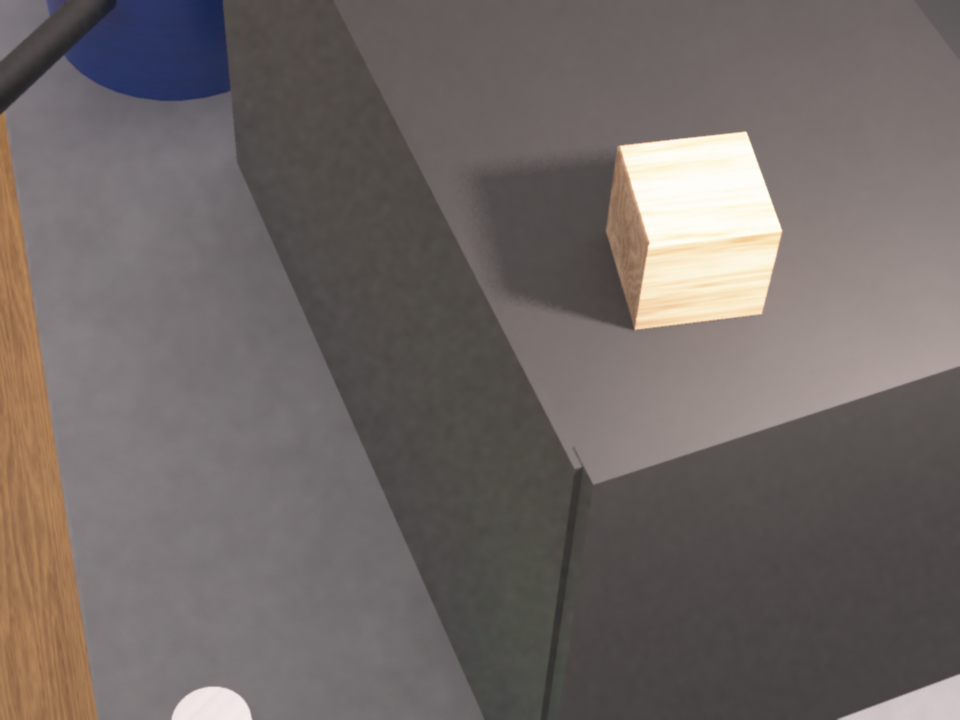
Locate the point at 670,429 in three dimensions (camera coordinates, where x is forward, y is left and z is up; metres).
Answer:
(0.742, -0.071, -0.026)

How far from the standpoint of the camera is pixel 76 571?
1.050 metres

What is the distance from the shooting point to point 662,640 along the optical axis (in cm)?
85.6

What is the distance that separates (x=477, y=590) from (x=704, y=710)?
0.397 ft

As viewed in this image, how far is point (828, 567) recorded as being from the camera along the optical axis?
2.834 feet

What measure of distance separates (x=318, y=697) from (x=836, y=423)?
0.362m

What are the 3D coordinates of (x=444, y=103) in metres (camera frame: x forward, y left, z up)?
(0.840, 0.015, 0.109)

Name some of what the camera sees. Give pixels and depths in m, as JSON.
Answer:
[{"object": "block", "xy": [691, 230], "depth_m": 0.735}]

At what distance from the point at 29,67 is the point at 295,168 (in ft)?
0.585

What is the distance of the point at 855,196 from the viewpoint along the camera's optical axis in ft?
2.681

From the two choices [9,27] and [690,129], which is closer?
[690,129]

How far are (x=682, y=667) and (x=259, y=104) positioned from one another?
0.415 m

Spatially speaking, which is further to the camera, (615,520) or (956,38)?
(956,38)

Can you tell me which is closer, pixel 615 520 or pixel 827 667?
pixel 615 520

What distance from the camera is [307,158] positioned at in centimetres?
102.4

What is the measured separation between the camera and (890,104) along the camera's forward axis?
0.850 m

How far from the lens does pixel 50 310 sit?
3.782 feet

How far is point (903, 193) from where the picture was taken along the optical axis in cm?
81.9
